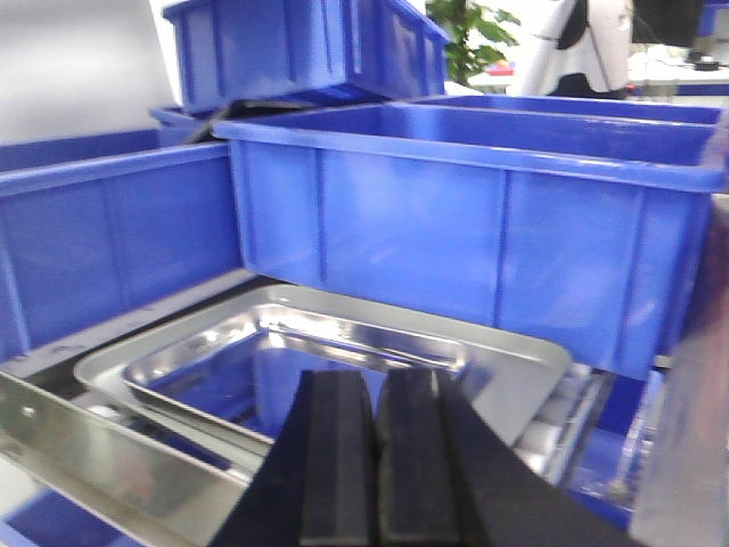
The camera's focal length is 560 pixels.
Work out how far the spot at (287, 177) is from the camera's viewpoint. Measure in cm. I'd estimate 57.2 cm.
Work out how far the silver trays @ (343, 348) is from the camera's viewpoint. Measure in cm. I'd estimate 52.5 cm.
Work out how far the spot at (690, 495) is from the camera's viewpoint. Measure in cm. I'd estimate 28.0 cm.
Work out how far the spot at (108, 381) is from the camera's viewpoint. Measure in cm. I'd estimate 45.4 cm.
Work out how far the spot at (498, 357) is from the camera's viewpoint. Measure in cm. I'd estimate 47.0 cm.
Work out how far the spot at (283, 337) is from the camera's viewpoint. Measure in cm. I'd estimate 55.5 cm.
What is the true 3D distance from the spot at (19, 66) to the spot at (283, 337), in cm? That's roughly 72.5 cm.
